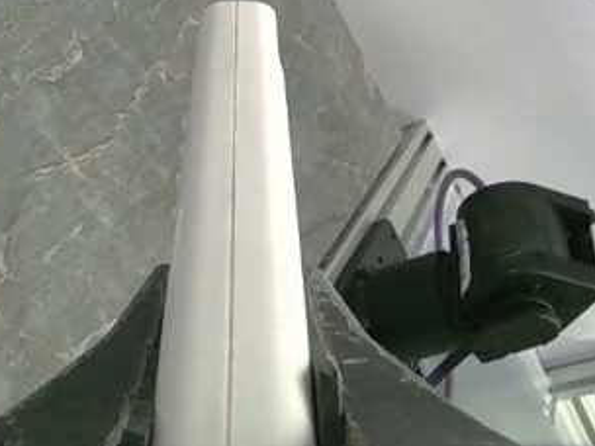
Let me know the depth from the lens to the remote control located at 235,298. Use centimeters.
About 9.6 cm.
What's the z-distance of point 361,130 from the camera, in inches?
Depth: 26.4 in.
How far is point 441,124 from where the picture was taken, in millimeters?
About 808 mm from the camera.
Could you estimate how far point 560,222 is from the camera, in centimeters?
It's roughly 48.8 cm from the lens.
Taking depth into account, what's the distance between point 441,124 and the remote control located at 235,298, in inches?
Around 28.9 in.
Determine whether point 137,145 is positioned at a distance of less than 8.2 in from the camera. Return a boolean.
False
